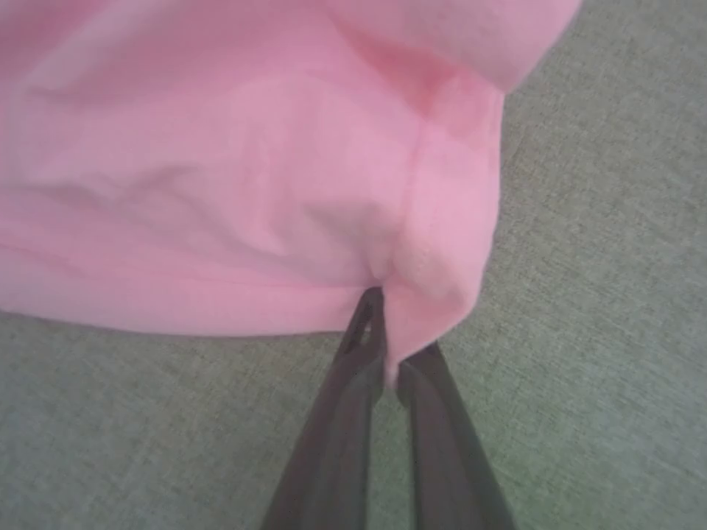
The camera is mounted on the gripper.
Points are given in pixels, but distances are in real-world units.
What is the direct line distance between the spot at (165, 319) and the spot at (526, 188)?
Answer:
Best guess: 11.4 centimeters.
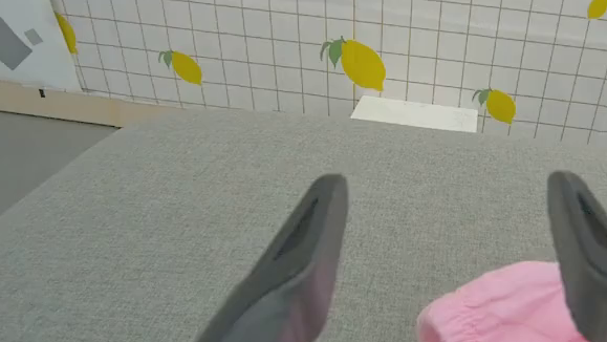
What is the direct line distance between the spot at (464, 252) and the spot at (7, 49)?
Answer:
Best guess: 115.9 centimeters.
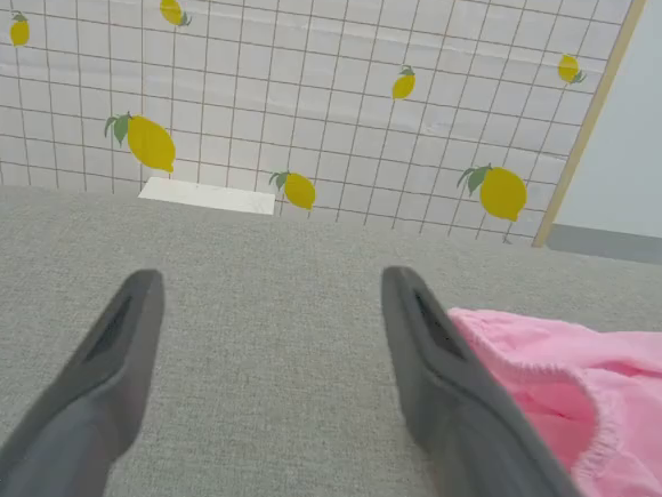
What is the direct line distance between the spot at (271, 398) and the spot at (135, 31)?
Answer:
Best guess: 72.8 centimeters.
